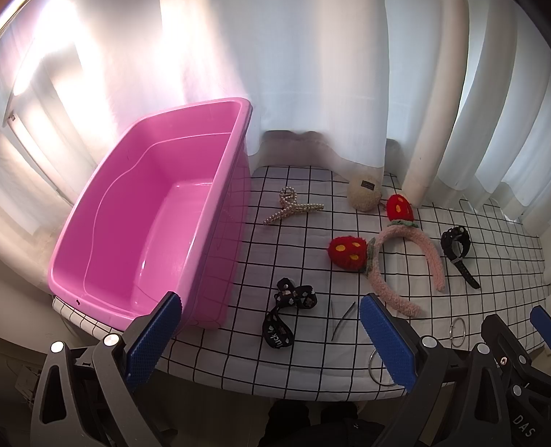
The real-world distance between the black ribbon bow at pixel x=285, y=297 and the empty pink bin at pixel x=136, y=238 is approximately 11.9in.
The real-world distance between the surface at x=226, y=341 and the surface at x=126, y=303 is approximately 7.9in.
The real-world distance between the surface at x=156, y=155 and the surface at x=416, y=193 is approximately 20.9in.
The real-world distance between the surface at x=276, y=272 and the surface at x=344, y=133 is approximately 10.4in.
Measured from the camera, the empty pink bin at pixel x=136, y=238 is 14.6in away.
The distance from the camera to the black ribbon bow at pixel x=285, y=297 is 12.1in.
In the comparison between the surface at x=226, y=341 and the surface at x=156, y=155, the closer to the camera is the surface at x=226, y=341.
